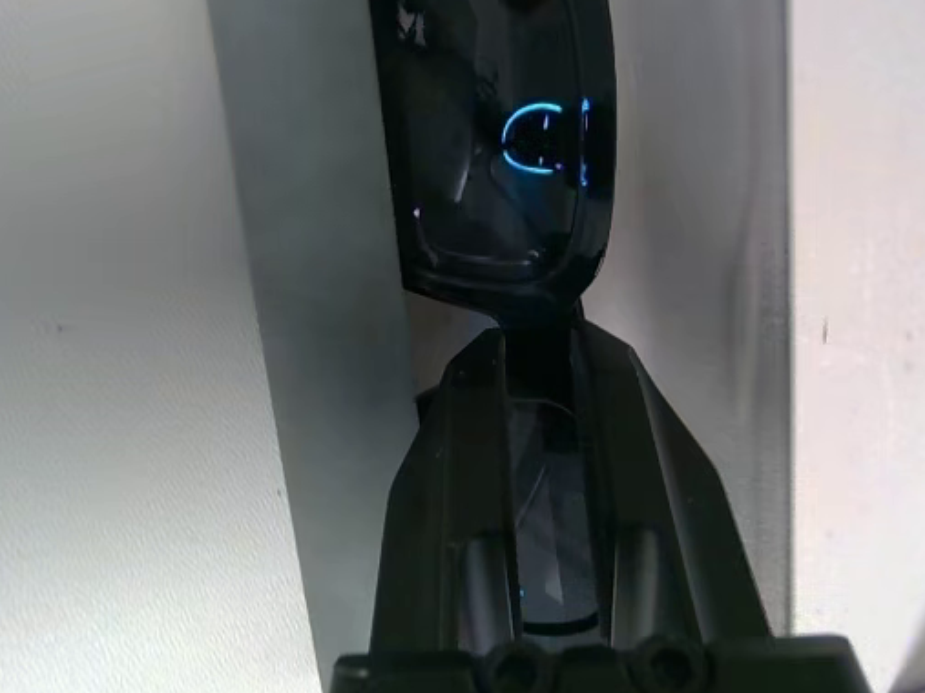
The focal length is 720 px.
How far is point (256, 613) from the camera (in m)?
0.153
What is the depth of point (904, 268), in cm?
22.8
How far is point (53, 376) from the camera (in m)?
0.128
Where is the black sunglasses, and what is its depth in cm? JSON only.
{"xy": [500, 113], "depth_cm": 12.2}
